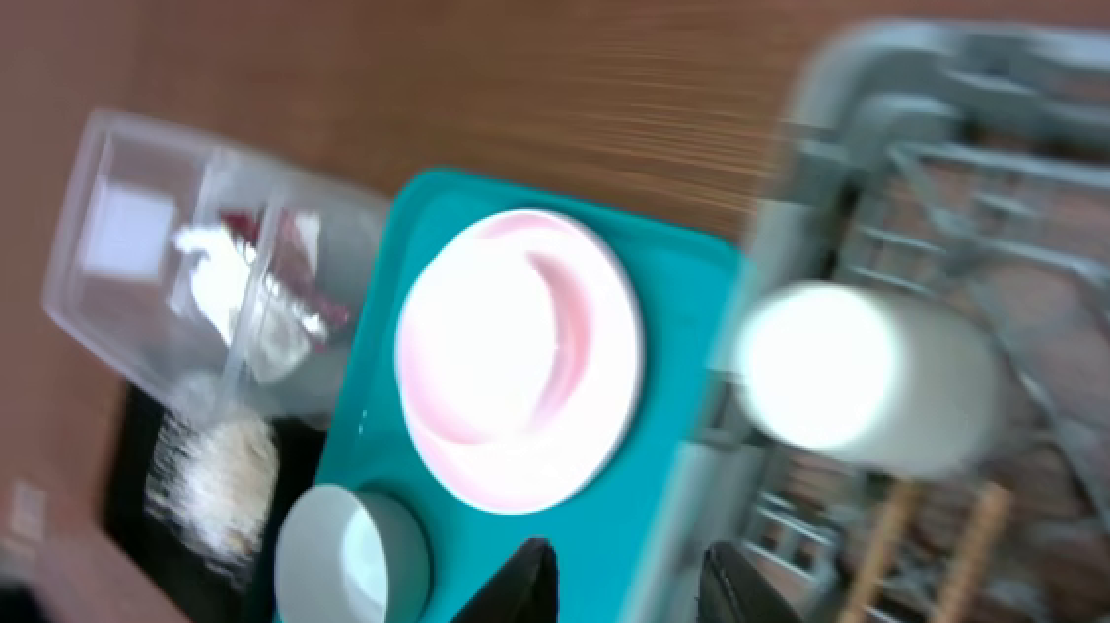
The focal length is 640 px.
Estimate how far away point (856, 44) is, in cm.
22.4
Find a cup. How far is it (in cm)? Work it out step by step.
Location: (866, 377)
Endpoints: (855, 463), (894, 294)
Apparent span = √((894 - 855)² + (463 - 294)²) = 173 px
Actual span ≈ 5.9 cm
Distance from the camera = focal length × actual span / apparent span = 640 × 5.9 / 173 = 21.8 cm
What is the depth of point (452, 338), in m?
0.435
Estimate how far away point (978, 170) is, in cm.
27.2
